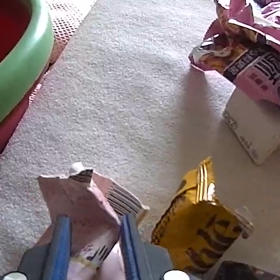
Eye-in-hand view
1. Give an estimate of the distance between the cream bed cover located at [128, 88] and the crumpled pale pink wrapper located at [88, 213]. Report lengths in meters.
0.121 meters.
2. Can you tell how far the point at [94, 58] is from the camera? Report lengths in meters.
0.234 meters.
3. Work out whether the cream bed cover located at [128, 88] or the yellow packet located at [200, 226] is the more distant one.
The cream bed cover.
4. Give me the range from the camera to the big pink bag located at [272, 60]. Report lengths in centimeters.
18.1 centimeters.
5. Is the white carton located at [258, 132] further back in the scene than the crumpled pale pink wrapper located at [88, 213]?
Yes.
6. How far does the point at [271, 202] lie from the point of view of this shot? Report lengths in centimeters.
18.8 centimeters.
